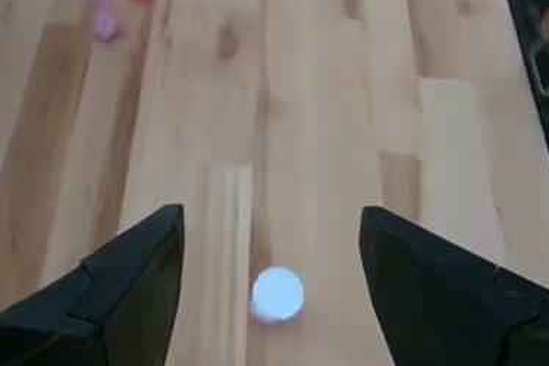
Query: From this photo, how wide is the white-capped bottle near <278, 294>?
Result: 2.8 cm
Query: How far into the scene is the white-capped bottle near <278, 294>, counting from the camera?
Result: 24.4 cm
